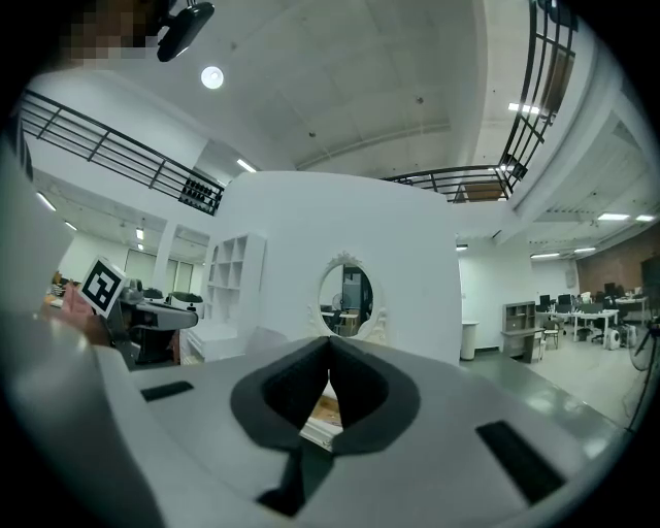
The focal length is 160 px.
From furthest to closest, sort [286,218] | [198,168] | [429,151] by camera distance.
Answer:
[429,151] > [198,168] > [286,218]

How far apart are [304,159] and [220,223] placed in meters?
4.050

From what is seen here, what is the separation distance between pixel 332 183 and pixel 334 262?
35.41 inches

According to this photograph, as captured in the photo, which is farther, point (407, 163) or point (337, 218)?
point (407, 163)

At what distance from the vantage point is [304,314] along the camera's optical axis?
1.283 meters

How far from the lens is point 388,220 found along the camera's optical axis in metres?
1.186

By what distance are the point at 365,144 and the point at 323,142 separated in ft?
4.555

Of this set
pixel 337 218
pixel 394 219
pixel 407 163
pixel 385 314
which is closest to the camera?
pixel 385 314

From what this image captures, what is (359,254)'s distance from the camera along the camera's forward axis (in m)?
1.230

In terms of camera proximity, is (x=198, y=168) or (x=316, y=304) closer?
(x=316, y=304)

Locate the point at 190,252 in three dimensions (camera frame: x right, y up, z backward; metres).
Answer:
(-4.709, 0.324, -4.202)

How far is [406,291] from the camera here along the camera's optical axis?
3.316 ft

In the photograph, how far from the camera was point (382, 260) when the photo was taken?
1137 millimetres

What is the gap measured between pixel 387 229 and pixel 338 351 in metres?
1.210

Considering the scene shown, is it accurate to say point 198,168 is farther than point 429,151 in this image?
No

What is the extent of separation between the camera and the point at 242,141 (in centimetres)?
381.4

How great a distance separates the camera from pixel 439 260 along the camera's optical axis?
3.139 ft

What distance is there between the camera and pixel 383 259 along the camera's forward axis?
1.134 meters

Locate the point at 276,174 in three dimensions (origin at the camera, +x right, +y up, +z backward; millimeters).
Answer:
(-823, 1344, -2155)

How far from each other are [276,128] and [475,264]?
688.0 centimetres

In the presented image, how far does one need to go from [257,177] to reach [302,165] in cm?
362.0

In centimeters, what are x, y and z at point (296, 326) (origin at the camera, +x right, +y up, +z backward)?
(-30.8, -59.1, -134.5)

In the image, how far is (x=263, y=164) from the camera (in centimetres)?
456.4
